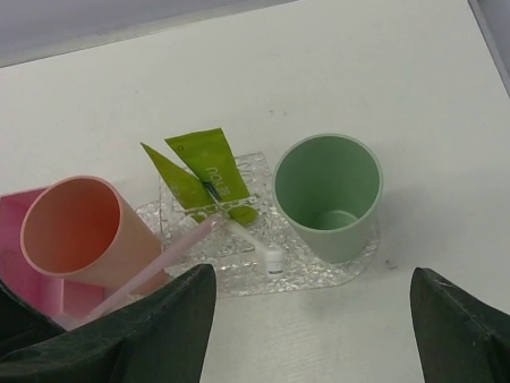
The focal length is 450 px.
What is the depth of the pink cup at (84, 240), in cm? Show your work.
True size ≈ 10.1 cm
Opposite edges: (43, 192), (122, 284)
Size in the image = sqrt((122 - 43)^2 + (284 - 192)^2) = 121 px
Distance = focal length * true size / size in the image = 450 * 10.1 / 121 = 37.6 cm
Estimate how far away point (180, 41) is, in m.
0.587
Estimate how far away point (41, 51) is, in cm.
61.3
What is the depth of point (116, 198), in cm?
38.6
